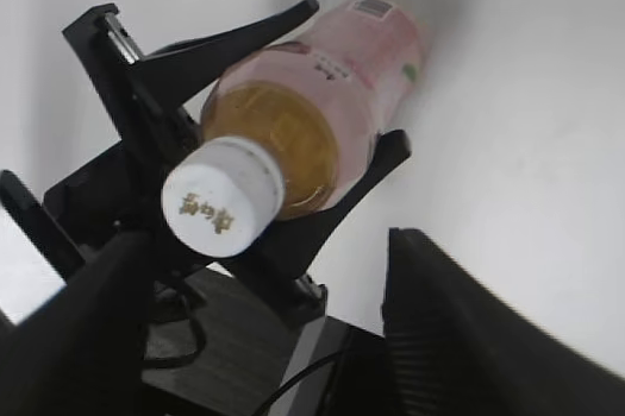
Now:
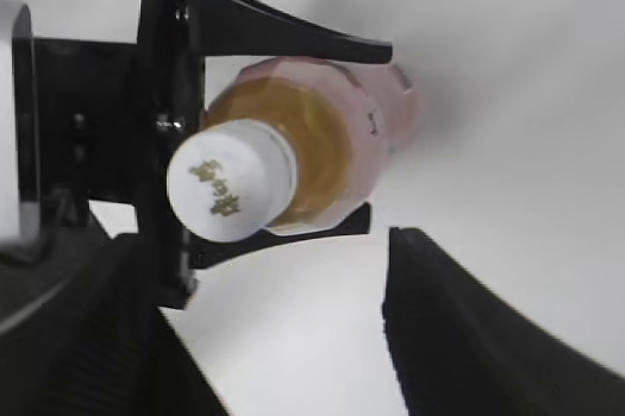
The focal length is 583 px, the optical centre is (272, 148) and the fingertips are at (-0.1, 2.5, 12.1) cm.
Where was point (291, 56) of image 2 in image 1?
[229, 68]
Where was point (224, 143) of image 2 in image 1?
[184, 174]
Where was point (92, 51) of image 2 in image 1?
[97, 167]
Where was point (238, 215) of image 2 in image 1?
[236, 222]
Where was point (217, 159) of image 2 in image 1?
[190, 190]
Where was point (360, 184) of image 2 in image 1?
[347, 129]
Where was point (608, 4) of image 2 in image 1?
out of view
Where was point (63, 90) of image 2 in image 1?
[94, 209]
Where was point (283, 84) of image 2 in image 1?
[226, 94]
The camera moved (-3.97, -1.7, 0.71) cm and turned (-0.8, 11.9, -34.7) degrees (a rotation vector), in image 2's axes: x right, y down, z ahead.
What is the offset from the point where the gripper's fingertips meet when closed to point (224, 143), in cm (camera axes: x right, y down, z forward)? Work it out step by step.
In image 1: (184, 174)
Lens distortion: small
Corrected for the turn = (184, 174) rotated by (0.8, -11.9, 34.7) degrees = (65, 73)
Parallax in x = 65 − 224 = -159 px
Pixels from centre = 65 − 272 = -207 px
Depth = (focal length × move right − pixels from centre × move ahead) ÷ parallax = (583 × (-3.97) − (-207) × 0.71) ÷ (-159) = (-2314.51 − (-146.97)) ÷ (-159) = -2167.54 ÷ (-159) = 13.6 cm
Right of the camera = (x − centre x) × depth ÷ focal length = (224 − 272) × 13.6 ÷ 583 = -1.1 cm
Down from the camera = (y − centre y) × depth ÷ focal length = (143 − 148) × 13.6 ÷ 583 = -0.1 cm
From the fingertips = (right, down, depth) − fingertips = (-1.1, -0.1, 13.6) − (-0.1, 2.5, 12.1) = (-1.0, -2.6, 1.5) cm
Would closing now pinch that exact spot? no
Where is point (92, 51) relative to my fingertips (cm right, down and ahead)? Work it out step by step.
In image 1: (97, 167)
Lens distortion: small
Corrected for the turn = (97, 167) rotated by (0.8, -11.9, 34.7) degrees = (-13, 11)
Parallax in x = -13 − 92 = -105 px
Pixels from centre = -13 − 272 = -285 px
Depth = (focal length × move right − pixels from centre × move ahead) ÷ parallax = (583 × (-3.97) − (-285) × 0.71) ÷ (-105) = (-2314.51 − (-202.35)) ÷ (-105) = -2112.16 ÷ (-105) = 20.1 cm
Right of the camera = (x − centre x) × depth ÷ focal length = (92 − 272) × 20.1 ÷ 583 = -6.2 cm
Down from the camera = (y − centre y) × depth ÷ focal length = (51 − 148) × 20.1 ÷ 583 = -3.3 cm
From the fingertips = (right, down, depth) − fingertips = (-6.2, -3.3, 20.1) − (-0.1, 2.5, 12.1) = (-6.1, -5.8, 8.0) cm
Would closing now pinch that exact spot? no
